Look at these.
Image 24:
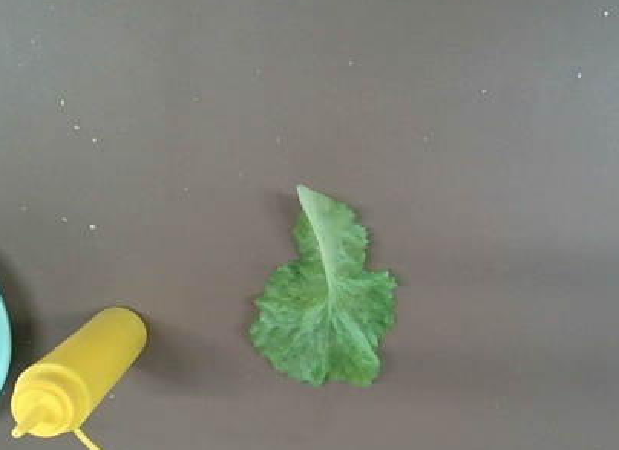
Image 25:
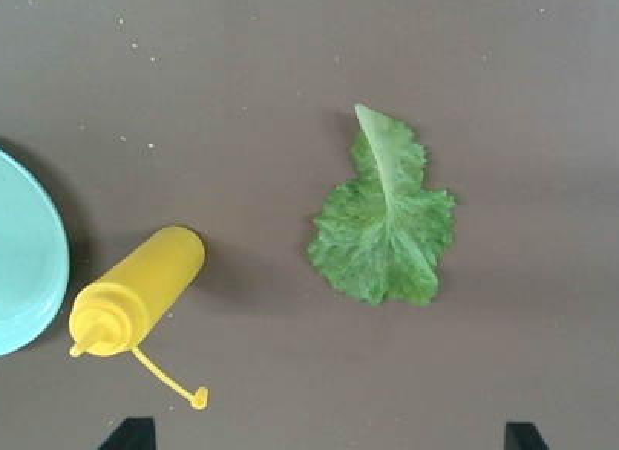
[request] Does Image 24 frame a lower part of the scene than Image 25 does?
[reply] No
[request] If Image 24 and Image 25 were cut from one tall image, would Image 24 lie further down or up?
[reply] Up
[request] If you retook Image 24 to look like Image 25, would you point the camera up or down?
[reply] Down
